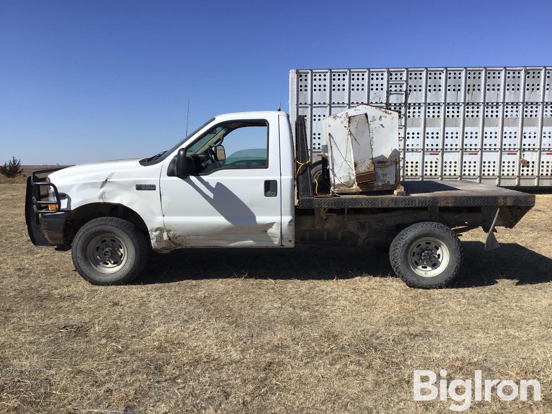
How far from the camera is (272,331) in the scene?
150 inches

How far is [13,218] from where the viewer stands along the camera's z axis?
32.8 feet

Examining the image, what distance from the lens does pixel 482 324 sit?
154 inches

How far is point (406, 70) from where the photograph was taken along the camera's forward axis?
11.4 metres

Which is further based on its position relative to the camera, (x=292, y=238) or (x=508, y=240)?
(x=508, y=240)

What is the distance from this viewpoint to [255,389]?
287 centimetres

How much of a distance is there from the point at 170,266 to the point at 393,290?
316 centimetres

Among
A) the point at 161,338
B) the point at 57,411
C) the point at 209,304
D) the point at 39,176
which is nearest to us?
the point at 57,411

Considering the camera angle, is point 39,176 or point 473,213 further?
point 39,176

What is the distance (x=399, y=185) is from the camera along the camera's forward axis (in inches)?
197

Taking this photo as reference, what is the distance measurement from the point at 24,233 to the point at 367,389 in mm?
7938

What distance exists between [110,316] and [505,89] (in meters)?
12.0

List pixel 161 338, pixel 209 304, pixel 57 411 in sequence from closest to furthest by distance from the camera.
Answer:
pixel 57 411 → pixel 161 338 → pixel 209 304

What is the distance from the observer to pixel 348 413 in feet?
8.59

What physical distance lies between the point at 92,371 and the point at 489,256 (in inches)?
231

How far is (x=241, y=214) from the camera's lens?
4887 millimetres

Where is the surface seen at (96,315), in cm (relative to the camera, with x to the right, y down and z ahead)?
(-186, 112, 421)

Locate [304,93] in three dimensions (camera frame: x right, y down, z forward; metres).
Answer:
(0.80, -3.18, 11.36)

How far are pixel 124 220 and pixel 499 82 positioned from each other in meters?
11.2

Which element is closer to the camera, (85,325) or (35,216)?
(85,325)

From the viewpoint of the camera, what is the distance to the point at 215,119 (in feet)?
16.4

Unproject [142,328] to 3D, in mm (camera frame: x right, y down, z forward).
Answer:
(-1282, 1164, 3881)

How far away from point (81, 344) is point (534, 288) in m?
5.06
